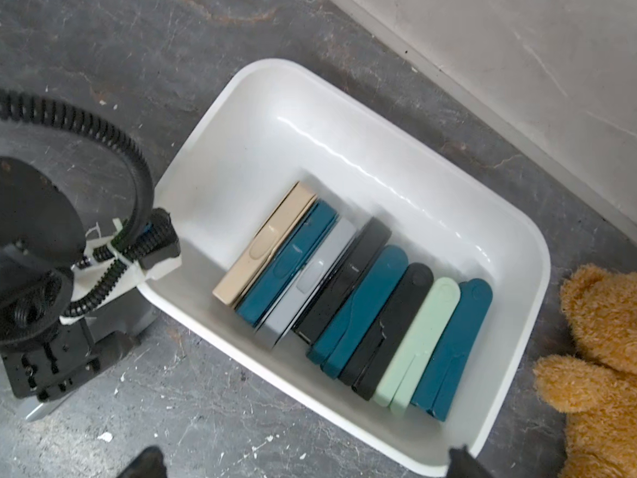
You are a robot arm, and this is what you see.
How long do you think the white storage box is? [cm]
34.9 centimetres

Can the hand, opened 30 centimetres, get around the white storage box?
yes

